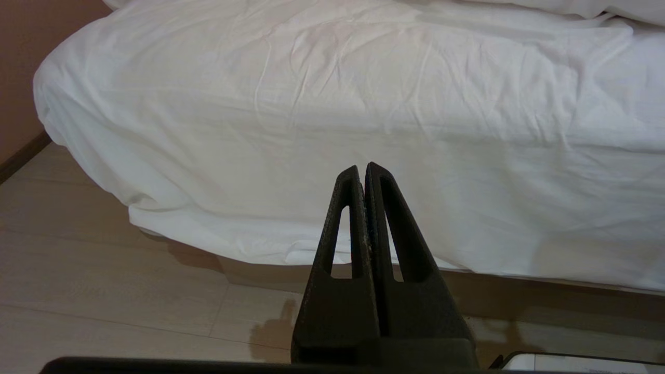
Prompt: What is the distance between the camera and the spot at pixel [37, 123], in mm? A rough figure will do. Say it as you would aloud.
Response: one thousand one hundred seventy-six millimetres

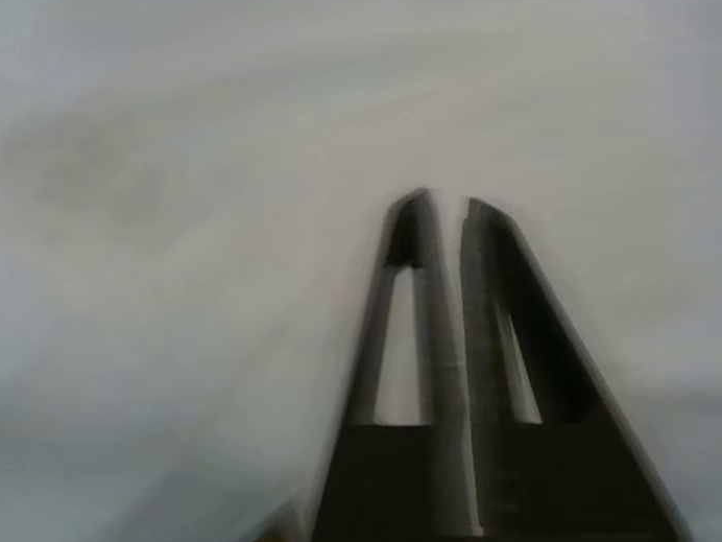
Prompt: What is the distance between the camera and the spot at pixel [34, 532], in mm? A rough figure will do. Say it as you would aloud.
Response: four hundred fourteen millimetres

